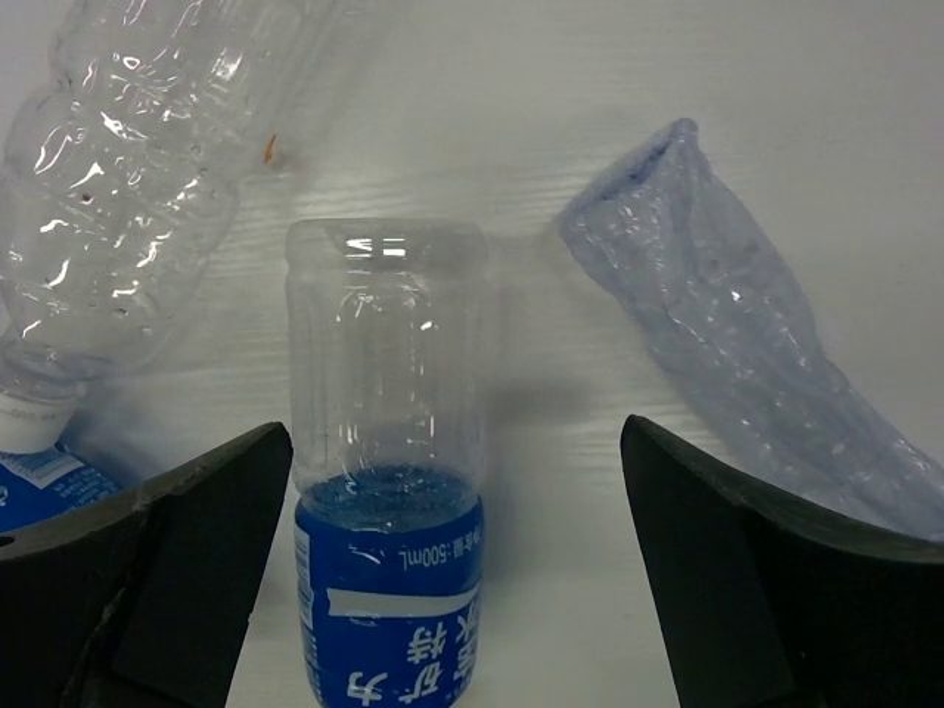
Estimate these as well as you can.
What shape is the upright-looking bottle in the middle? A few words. Roughly cylindrical
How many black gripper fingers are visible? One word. Two
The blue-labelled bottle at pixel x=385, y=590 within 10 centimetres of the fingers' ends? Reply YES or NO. YES
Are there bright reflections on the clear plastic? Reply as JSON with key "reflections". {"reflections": true}
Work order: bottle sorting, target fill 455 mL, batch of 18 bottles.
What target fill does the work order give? The work order gives a target fill of 455 mL.
